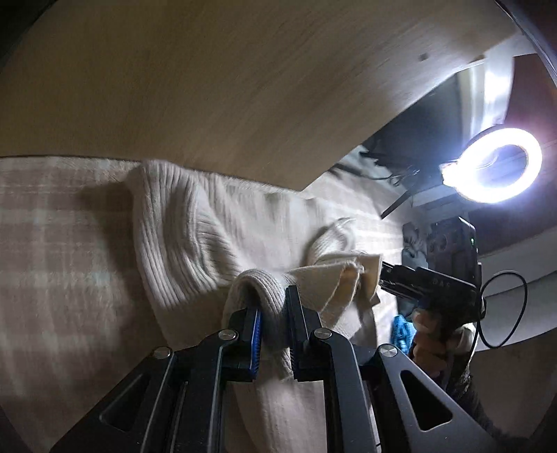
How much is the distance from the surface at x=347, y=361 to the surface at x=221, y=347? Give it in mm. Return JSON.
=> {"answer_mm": 40}
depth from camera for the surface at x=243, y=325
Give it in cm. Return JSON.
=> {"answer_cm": 7.7}
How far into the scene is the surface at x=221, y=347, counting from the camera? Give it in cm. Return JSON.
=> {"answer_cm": 6.2}
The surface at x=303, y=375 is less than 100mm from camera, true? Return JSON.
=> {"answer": true}
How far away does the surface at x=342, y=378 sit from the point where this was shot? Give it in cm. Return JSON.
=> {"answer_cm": 4.7}
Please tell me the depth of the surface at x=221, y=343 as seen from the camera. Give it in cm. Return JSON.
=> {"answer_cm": 6.5}
